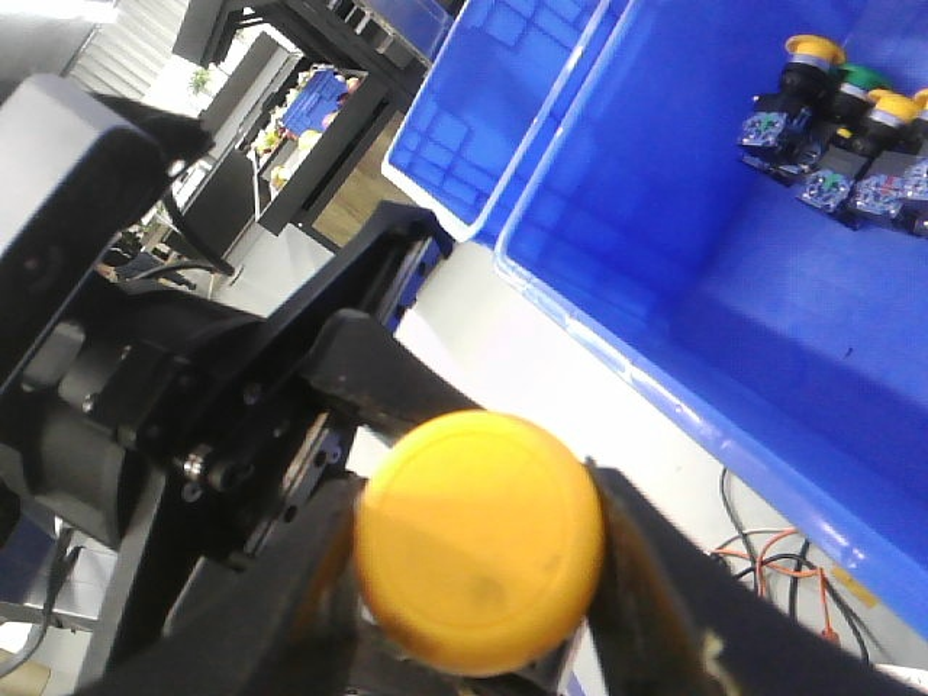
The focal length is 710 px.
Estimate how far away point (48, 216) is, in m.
0.13
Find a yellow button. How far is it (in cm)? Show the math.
Pixel: (479, 529)
Edge pixels: (355, 543), (602, 543)
Size in pixels = 602 - 355 = 247 px
Actual size ≈ 3.5 cm
Distance = focal length · actual size / size in pixels = 710 · 3.5 / 247 = 10.1 cm
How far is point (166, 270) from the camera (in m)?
0.21
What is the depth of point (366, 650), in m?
0.14
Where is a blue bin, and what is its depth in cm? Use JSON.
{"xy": [769, 325], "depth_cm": 48.5}
